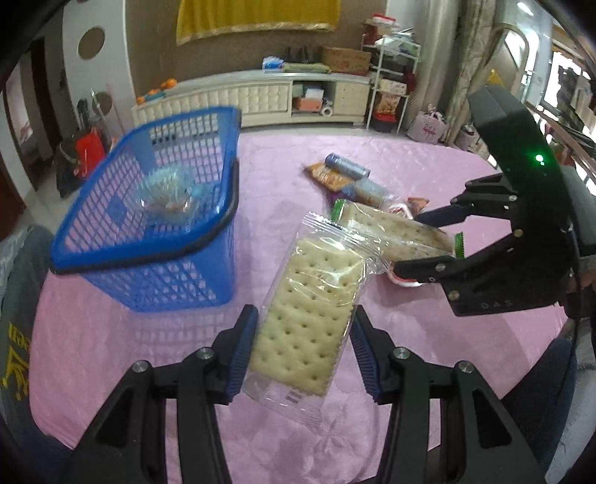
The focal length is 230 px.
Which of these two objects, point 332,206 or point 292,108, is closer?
point 332,206

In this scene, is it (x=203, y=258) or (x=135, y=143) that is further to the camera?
(x=135, y=143)

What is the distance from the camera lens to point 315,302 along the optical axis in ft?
0.356

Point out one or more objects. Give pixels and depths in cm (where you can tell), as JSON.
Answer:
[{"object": "cream cabinet", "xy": [260, 97], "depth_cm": 121.8}, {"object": "blue basket", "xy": [148, 238]}]

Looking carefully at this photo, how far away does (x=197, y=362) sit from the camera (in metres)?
0.068

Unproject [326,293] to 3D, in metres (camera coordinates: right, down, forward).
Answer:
(0.013, 0.021, 0.111)

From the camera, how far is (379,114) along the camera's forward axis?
4.655 feet

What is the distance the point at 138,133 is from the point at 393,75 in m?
1.676

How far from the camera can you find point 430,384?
0.200ft

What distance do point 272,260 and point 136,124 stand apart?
1.589 meters

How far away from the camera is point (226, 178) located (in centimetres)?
14.1

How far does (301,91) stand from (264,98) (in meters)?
0.259

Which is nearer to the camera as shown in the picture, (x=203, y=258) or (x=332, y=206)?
(x=203, y=258)

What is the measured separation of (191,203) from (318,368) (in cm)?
25.0

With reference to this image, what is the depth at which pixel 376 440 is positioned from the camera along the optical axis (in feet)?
0.453

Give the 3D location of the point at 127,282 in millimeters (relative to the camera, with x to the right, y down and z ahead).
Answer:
(-135, 25, 139)

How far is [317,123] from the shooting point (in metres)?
1.497

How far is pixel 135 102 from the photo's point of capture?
3.706 ft
